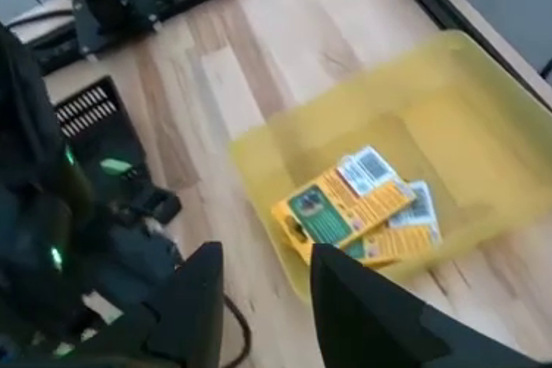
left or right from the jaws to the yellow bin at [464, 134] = right
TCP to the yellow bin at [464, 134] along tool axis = 35.8 cm
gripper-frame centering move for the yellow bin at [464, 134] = right by 22.8 cm, down by 6.6 cm
